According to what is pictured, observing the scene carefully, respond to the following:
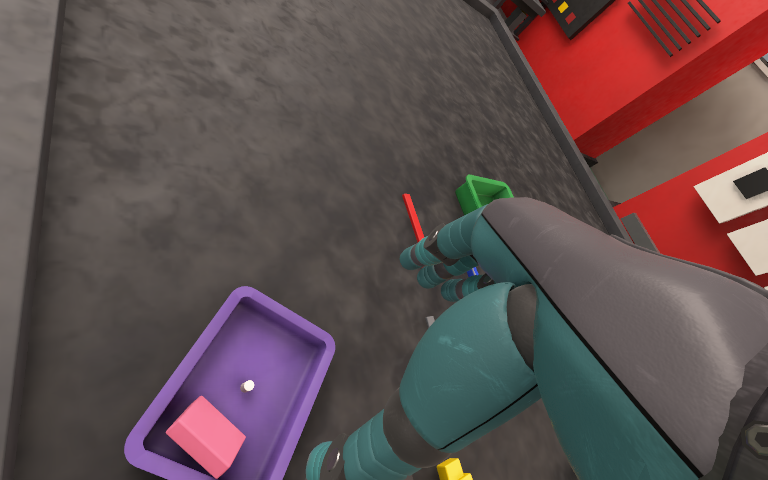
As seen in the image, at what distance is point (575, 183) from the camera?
1.341 metres

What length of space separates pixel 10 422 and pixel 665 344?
1.218 feet

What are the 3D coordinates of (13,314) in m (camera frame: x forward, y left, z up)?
(0.255, 0.281, -0.056)

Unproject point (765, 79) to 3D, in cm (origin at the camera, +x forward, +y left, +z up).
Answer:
(360.3, -408.1, 171.7)

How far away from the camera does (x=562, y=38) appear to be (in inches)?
134.33

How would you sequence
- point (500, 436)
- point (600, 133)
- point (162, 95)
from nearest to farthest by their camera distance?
point (162, 95) < point (500, 436) < point (600, 133)

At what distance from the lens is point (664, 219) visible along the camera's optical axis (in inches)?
103.73

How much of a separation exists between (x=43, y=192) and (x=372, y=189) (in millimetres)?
428

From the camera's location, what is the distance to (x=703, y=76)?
2890 millimetres

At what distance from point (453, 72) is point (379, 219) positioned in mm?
774

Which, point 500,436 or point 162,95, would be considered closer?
point 162,95

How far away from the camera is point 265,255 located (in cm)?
43.9

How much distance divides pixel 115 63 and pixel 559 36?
412.0 cm

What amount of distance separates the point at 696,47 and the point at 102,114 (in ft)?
12.442

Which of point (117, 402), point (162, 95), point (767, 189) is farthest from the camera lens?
point (767, 189)

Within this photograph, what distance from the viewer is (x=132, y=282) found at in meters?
0.342

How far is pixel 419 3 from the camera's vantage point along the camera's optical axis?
1.228 meters

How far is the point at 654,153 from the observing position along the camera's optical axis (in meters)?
4.335

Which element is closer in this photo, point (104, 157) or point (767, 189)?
point (104, 157)

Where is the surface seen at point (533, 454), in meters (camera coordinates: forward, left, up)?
(0.554, -0.246, -0.353)

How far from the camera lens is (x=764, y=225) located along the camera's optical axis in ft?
6.985

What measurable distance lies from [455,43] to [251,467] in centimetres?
139.4
